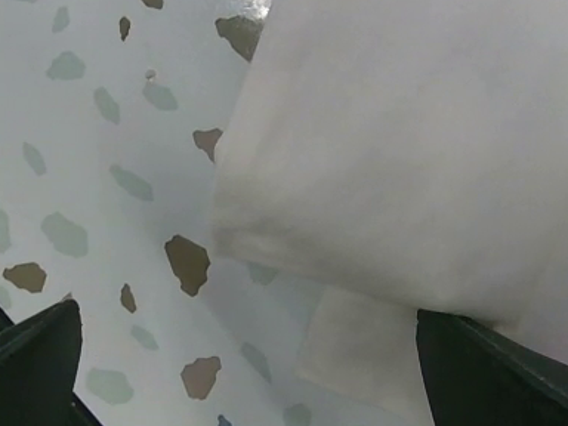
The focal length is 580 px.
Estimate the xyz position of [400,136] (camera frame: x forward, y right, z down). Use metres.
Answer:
(0.146, 0.028, -0.018)

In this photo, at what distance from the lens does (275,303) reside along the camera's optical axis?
17.2 centimetres

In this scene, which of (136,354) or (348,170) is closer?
(348,170)

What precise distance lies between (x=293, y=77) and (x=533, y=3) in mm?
56

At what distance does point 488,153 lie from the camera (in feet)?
0.458

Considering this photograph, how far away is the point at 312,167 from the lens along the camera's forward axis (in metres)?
0.155

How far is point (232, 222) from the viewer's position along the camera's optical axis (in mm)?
168

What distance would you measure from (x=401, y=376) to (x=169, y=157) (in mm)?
92

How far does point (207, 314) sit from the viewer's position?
7.14 inches

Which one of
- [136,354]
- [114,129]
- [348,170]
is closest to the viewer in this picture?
[348,170]

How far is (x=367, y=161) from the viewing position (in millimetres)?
150

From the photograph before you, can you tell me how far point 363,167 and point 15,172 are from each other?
117 mm

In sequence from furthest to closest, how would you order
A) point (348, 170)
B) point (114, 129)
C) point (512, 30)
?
point (114, 129), point (348, 170), point (512, 30)

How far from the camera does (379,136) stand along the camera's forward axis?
14.7 cm

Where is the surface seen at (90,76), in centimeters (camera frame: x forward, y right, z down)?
(17.1, -5.7, -4.0)

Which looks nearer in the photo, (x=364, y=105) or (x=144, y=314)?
(x=364, y=105)

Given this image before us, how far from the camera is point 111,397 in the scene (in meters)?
0.207

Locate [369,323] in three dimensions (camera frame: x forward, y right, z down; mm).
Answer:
(163, 24, 31)

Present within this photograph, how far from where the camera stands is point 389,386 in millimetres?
167

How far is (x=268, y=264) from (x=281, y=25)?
0.213ft

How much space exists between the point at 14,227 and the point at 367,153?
0.127 m

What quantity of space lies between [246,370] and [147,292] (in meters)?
0.041

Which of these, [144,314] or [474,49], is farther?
[144,314]
